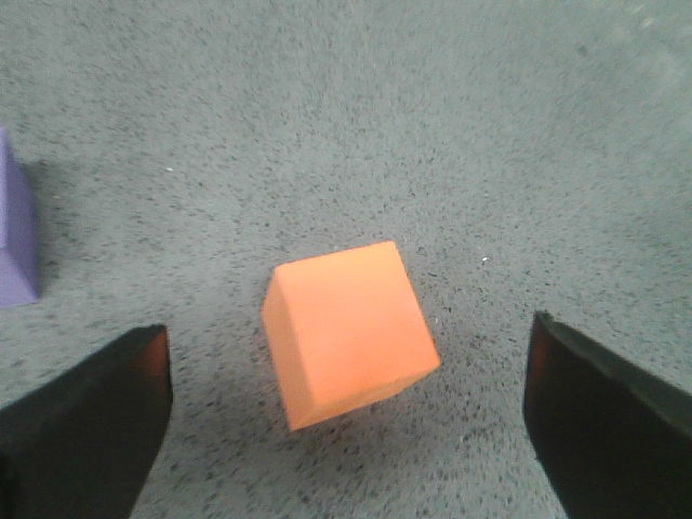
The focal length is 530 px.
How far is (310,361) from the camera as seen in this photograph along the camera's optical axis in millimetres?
214

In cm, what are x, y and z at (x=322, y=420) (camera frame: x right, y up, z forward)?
(-1.2, -9.1, 26.2)

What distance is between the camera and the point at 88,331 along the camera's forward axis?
10.04 inches

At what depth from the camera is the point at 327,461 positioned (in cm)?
25.4

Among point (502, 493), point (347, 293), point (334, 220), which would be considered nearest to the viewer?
point (347, 293)

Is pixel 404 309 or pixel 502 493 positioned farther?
pixel 502 493

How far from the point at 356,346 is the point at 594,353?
142 mm

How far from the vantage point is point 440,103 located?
15.43 inches

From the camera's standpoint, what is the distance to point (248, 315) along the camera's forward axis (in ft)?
0.912

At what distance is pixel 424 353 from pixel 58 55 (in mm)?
282

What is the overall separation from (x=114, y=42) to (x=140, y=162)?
9.5 centimetres

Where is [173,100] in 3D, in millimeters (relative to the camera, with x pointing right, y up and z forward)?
(-108, 84, 333)

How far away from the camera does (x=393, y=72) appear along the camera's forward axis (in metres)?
0.395

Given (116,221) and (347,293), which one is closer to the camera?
(347,293)

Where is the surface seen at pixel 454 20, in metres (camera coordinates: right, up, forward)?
(0.090, 0.179, 0.444)

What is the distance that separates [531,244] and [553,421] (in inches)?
10.59

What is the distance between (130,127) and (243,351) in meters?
0.152

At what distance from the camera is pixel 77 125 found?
1.008ft

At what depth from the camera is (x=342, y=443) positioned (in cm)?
26.0

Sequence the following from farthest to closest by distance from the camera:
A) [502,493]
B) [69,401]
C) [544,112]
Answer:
1. [544,112]
2. [502,493]
3. [69,401]

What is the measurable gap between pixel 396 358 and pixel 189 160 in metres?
0.175

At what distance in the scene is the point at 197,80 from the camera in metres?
0.345
